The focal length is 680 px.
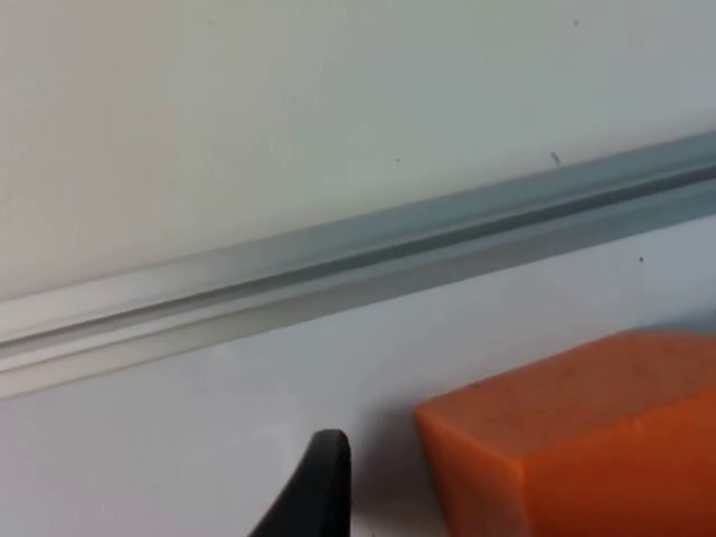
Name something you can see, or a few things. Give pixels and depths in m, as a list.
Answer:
- grey metal rim strip (369, 261): 0.145 m

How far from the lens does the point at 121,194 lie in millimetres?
142

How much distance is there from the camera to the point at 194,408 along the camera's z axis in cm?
13.9

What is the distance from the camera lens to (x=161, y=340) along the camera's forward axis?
0.453 feet

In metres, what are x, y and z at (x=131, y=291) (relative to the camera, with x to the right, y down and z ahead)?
(-0.046, 0.002, 0.138)

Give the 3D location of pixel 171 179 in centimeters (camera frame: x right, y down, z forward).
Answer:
(-4.0, -2.1, 14.4)

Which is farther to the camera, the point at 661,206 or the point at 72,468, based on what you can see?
the point at 661,206

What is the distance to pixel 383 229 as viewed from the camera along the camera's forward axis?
146 millimetres

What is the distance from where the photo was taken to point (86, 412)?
135 mm

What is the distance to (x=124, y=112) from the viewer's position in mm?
144

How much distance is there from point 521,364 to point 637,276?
0.109 ft

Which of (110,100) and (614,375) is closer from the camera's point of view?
(614,375)

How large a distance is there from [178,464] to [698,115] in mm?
140

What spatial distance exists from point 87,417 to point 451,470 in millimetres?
71

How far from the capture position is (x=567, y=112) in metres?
0.159

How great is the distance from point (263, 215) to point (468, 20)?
65 mm

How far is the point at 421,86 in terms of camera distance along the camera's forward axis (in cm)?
15.5

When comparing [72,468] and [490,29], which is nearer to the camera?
[72,468]
